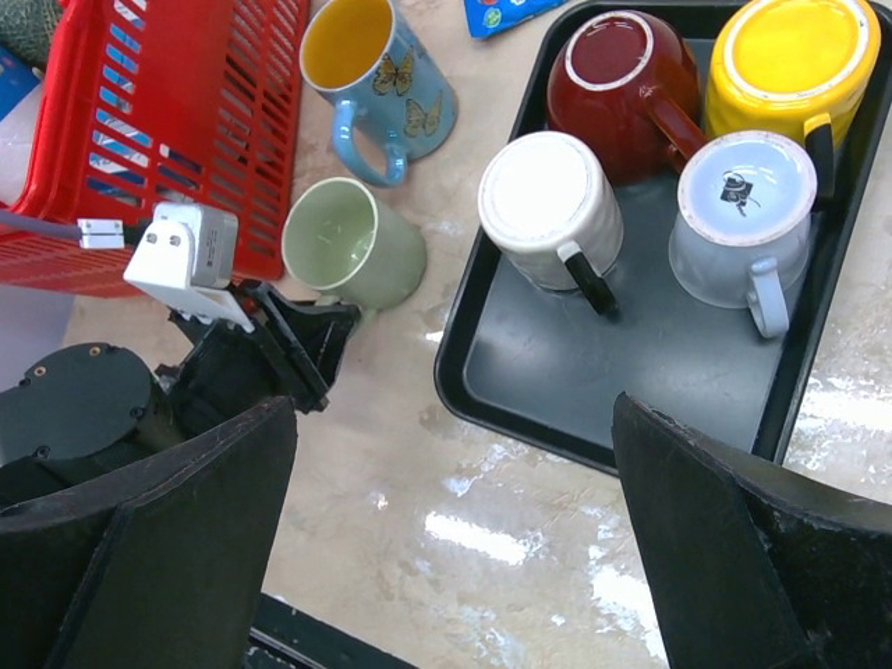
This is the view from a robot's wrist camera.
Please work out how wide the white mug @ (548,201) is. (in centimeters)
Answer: 8.1 cm.
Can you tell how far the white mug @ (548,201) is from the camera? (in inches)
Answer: 13.5 in.
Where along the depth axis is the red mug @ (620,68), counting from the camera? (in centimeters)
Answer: 34.3 cm.
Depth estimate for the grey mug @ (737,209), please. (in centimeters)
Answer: 29.5 cm.
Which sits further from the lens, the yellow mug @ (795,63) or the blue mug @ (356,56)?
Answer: The blue mug.
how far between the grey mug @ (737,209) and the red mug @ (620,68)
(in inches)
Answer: 4.8 in.
